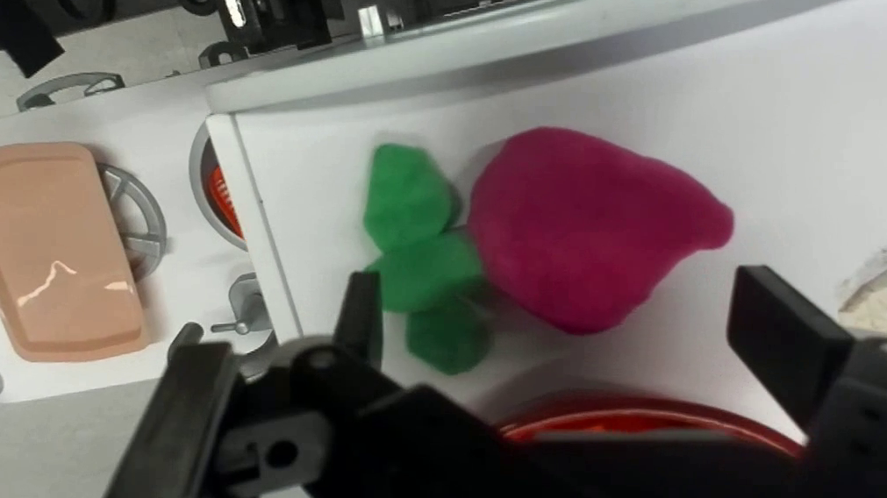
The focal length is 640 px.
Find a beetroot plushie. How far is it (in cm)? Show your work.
Pixel: (590, 217)
Opposite edges: (496, 156), (659, 282)
Span in the image = √((659 − 496)² + (282 − 156)²) = 206 px
Physical span ≈ 5.8 cm
Distance = focal length × physical span ÷ span in the image = 640 × 5.8 ÷ 206 = 18.0 cm
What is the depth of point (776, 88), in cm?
19.6
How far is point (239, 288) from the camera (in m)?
0.65
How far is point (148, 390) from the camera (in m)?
1.24
